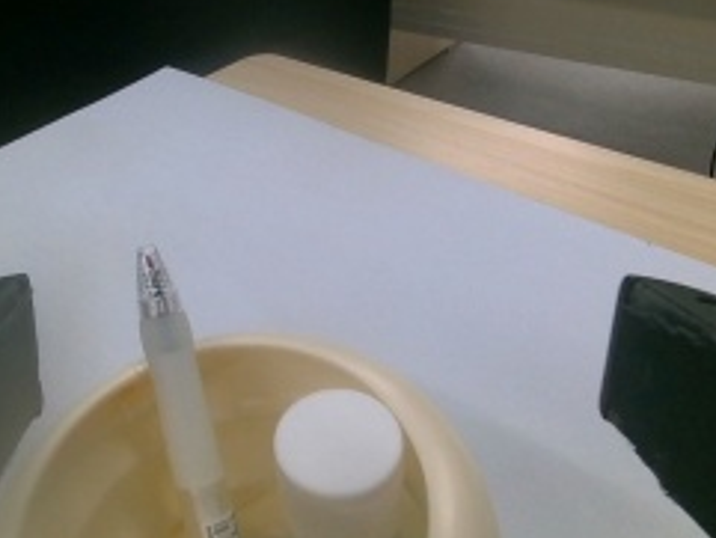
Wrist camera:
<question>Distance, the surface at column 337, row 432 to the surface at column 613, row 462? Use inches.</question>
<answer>They're about 5.6 inches apart.</answer>
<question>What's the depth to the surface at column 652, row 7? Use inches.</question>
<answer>The camera is 50.9 inches from the surface at column 652, row 7.</answer>
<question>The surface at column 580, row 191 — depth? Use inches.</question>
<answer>Roughly 15.5 inches.</answer>
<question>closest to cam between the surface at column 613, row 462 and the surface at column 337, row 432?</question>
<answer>The surface at column 337, row 432, I think.</answer>
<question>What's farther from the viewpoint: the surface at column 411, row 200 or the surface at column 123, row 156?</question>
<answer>The farther one is the surface at column 123, row 156.</answer>
